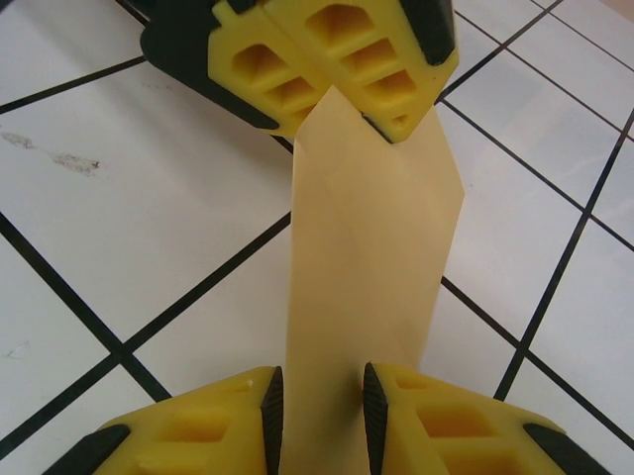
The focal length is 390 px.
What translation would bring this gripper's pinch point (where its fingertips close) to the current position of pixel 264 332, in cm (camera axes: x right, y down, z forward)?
(-1.9, -0.5, 3.3)

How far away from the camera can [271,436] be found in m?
0.083

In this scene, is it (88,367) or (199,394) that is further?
(88,367)

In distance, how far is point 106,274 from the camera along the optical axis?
0.399 ft

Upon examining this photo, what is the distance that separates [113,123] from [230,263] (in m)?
0.074

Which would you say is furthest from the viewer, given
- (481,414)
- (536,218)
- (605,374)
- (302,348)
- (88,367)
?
(536,218)

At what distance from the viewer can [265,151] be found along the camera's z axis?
0.164 meters

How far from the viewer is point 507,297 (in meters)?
0.161

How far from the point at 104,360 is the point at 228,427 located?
64 mm

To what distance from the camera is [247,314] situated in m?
0.128

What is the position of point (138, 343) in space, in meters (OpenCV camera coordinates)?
(-0.052, 0.030, 0.114)

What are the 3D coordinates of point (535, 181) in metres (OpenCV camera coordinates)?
(0.116, -0.032, 0.205)

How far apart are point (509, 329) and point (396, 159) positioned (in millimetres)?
86

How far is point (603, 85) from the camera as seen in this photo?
28.5 cm

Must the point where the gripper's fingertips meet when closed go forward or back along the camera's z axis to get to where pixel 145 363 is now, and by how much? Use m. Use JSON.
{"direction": "forward", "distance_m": 0.019}

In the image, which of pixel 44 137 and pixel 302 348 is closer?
pixel 302 348

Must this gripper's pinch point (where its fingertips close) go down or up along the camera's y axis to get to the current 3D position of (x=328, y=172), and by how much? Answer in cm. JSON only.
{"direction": "up", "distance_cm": 5.1}

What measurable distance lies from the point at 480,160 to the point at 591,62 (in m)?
0.187

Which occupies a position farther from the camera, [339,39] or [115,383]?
[115,383]

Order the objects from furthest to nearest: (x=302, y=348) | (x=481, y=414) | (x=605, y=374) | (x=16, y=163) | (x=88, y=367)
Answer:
(x=605, y=374) → (x=16, y=163) → (x=88, y=367) → (x=302, y=348) → (x=481, y=414)

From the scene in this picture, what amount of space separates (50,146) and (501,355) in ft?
0.597

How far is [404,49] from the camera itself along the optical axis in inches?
2.89

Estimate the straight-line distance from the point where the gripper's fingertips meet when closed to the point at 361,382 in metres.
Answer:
0.014

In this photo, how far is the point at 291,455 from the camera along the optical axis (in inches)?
3.71

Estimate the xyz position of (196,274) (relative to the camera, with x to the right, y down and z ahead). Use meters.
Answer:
(-0.040, 0.011, 0.130)

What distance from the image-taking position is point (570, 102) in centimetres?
25.9

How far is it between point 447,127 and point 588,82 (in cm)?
15.7
